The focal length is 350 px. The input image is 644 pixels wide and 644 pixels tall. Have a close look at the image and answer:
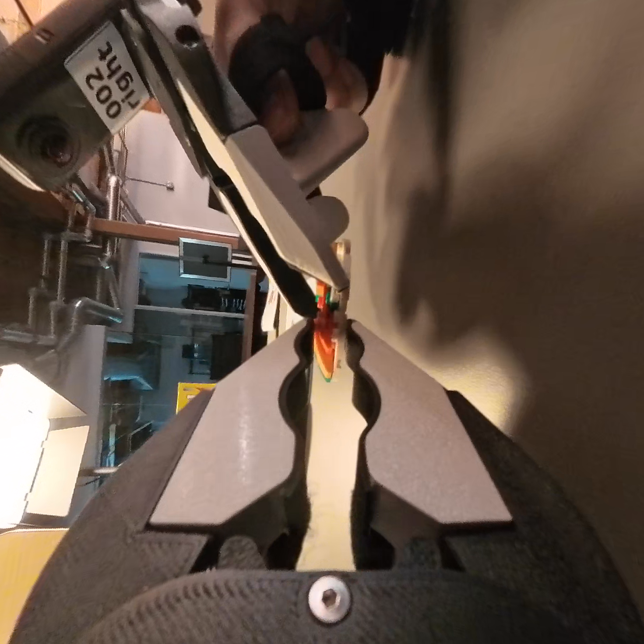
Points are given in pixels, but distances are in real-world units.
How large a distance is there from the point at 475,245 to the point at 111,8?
0.190 m

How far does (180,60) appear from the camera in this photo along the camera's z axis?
0.437 ft

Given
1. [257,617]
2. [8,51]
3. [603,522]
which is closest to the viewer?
[257,617]

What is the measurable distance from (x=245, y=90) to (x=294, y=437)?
134 mm

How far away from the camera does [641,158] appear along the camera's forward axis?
7.4 cm

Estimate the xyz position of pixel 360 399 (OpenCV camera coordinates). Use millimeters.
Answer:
(12, 25, 107)

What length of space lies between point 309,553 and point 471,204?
0.982 ft

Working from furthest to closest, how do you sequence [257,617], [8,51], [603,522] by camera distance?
1. [8,51]
2. [603,522]
3. [257,617]

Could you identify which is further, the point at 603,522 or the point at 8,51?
the point at 8,51

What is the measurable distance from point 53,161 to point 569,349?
23.3 cm

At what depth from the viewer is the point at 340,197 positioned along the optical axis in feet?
0.959

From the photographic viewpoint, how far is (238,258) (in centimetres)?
478.2

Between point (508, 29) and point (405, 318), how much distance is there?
102 millimetres

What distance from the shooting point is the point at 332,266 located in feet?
0.430

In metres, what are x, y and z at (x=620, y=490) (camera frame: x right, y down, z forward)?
(0.061, 0.035, 0.067)

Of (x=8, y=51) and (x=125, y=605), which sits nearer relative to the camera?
(x=125, y=605)

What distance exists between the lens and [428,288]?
0.486ft

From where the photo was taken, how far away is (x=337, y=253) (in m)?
0.161

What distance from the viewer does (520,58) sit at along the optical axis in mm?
112

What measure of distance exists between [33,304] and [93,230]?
121.9cm

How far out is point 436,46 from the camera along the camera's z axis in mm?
164

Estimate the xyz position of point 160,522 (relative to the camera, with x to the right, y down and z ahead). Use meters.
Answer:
(-0.029, 0.037, 0.061)
